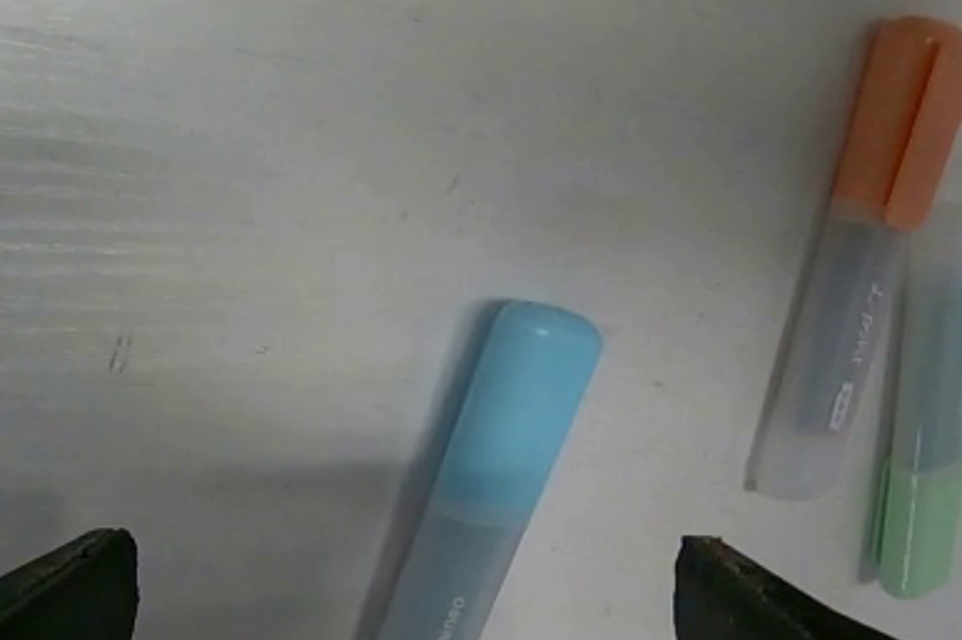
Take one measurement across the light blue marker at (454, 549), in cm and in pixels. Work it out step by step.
Real size ≈ 2.2 cm
Opposite edges: (415, 534), (508, 571)
Size in pixels = √((508 - 415)² + (571 - 534)²) = 100 px
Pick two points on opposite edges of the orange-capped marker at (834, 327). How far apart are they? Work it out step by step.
Real size ≈ 11.8 cm
Opposite edges: (778, 497), (938, 20)
Size in pixels = √((938 - 778)² + (497 - 20)²) = 503 px
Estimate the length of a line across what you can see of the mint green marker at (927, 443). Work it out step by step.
Real size ≈ 11.5 cm
Opposite edges: (910, 595), (955, 204)
Size in pixels = √((955 - 910)² + (595 - 204)²) = 394 px
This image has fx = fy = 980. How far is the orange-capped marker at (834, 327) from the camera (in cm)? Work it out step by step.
Depth = focal length · real size / size in pixels = 980 · 11.8 / 503 = 23.0 cm
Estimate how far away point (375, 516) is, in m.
0.206
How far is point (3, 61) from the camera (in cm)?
14.1
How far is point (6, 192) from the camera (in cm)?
14.8
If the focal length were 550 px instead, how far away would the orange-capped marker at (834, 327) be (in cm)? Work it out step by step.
Depth = focal length · real size / size in pixels = 550 · 11.8 / 503 = 12.9 cm
